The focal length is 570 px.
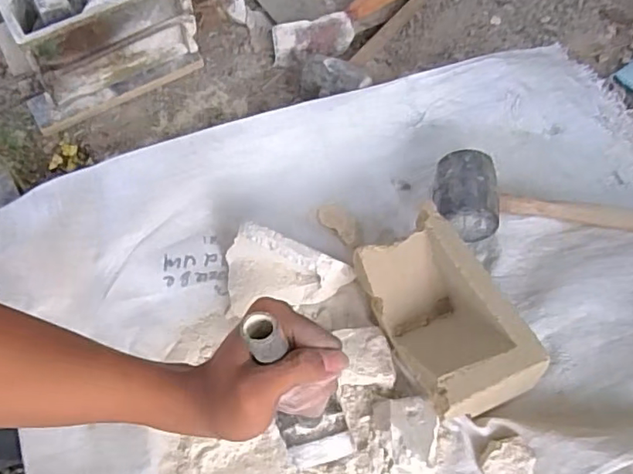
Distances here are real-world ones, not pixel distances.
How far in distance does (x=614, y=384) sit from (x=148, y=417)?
478 millimetres

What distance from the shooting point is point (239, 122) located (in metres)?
0.716

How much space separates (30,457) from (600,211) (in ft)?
2.210

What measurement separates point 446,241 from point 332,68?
0.298 metres

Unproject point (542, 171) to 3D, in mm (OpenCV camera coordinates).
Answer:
(281, -83, 754)

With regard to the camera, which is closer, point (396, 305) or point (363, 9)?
point (396, 305)

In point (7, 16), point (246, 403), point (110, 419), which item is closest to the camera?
point (246, 403)

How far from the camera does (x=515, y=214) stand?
27.30 inches

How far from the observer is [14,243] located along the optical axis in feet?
2.046

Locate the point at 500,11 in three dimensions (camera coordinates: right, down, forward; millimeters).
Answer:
(280, -349, 909)

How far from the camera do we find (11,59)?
0.839 m

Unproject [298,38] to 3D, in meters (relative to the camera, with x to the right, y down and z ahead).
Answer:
(-0.028, -0.284, 0.813)

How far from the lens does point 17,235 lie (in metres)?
0.630

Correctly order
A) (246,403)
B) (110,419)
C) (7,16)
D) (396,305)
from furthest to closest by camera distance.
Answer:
1. (7,16)
2. (396,305)
3. (110,419)
4. (246,403)

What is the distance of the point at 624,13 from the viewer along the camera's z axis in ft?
2.944

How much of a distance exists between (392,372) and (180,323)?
0.238m

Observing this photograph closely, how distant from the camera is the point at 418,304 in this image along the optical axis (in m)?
0.613

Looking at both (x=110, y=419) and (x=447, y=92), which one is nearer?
(x=110, y=419)

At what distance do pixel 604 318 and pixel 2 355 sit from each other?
589 mm

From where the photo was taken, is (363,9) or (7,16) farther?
(363,9)

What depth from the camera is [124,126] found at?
2.560 feet

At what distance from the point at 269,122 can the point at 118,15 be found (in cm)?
24.4

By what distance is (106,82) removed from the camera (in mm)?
780
